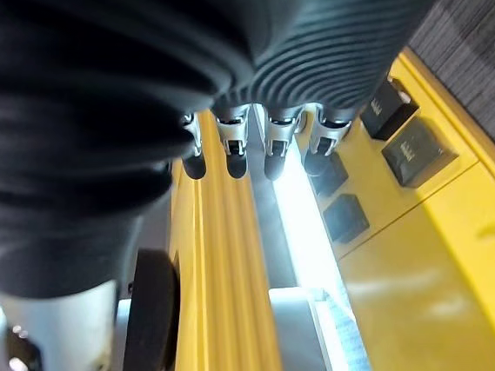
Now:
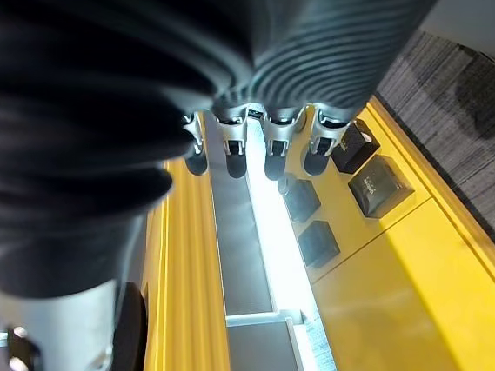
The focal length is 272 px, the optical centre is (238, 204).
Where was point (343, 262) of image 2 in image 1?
[373, 237]
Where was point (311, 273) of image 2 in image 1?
[336, 248]
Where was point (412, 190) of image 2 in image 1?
[456, 155]
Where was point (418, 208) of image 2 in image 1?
[462, 175]
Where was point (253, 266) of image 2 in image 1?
[274, 243]
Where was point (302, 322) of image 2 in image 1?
[324, 299]
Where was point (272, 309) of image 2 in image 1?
[296, 284]
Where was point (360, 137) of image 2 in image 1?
[396, 98]
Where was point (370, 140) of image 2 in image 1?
[408, 100]
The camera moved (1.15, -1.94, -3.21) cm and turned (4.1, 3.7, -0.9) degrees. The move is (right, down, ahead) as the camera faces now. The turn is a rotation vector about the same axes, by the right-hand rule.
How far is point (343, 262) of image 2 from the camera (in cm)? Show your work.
Same point in image 1: (373, 237)
Lens distortion: small
Corrected for the turn = (373, 237) rotated by (-4.1, -3.7, 0.9) degrees = (352, 258)
Disparity in x = 352 - 343 = 9 px, too small to triangulate
Depth by eye ≈ 72.4 cm
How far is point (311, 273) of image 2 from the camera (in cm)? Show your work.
Same point in image 1: (336, 248)
Lens distortion: small
Corrected for the turn = (336, 248) rotated by (-4.1, -3.7, 0.9) degrees = (317, 269)
Disparity in x = 317 - 311 = 6 px, too small to triangulate
Depth by eye ≈ 81.9 cm
